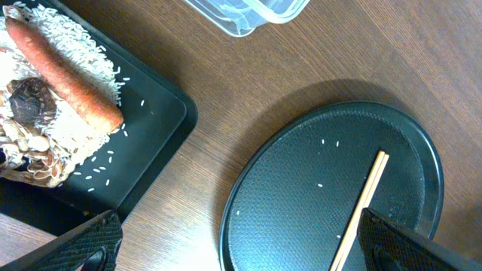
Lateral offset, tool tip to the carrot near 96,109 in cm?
13.5 cm to the left
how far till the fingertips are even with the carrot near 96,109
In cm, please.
14.3 cm
